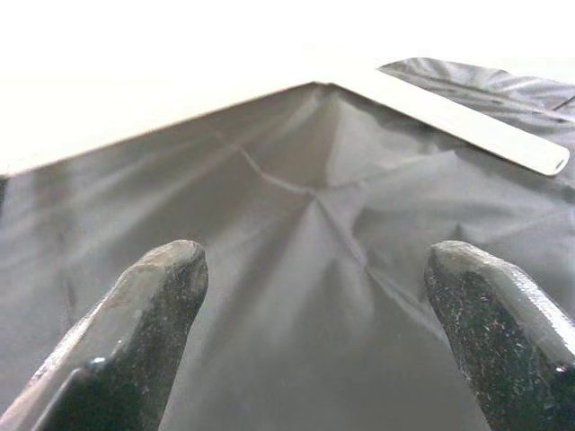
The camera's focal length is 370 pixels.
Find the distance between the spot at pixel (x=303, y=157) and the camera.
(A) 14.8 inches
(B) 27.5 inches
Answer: (A) 14.8 inches
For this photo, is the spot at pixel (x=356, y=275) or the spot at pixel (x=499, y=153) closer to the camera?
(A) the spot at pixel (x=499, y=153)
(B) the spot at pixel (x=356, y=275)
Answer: (B) the spot at pixel (x=356, y=275)
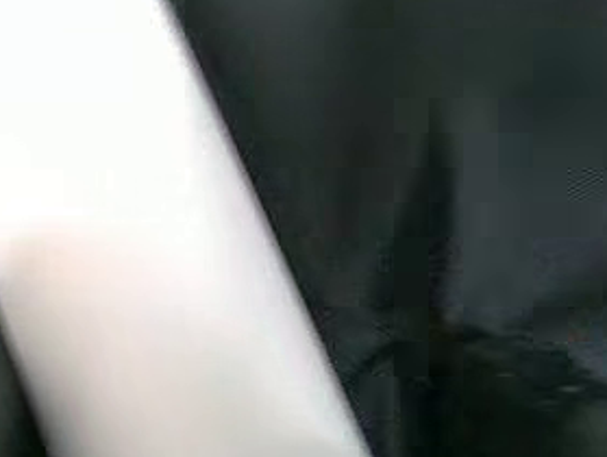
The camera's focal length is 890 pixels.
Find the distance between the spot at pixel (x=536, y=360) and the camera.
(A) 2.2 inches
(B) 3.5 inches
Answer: (B) 3.5 inches
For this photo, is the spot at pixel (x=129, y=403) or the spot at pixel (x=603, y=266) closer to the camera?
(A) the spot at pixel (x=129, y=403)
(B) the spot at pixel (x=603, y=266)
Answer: (A) the spot at pixel (x=129, y=403)
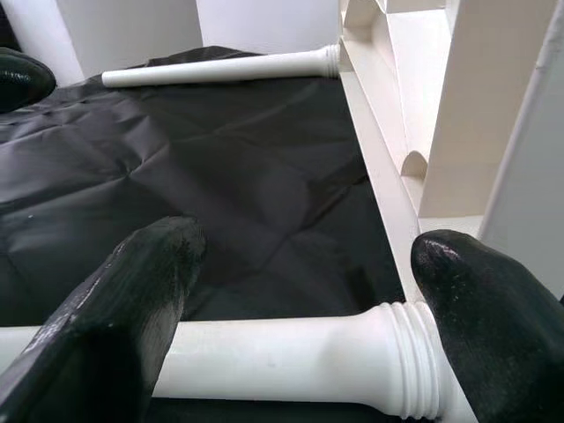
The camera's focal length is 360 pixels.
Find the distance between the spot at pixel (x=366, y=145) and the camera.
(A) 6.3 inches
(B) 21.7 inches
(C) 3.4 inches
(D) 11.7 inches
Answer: (D) 11.7 inches
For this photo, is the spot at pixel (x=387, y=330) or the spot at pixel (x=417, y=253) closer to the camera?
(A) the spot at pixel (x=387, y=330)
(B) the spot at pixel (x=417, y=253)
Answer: (B) the spot at pixel (x=417, y=253)
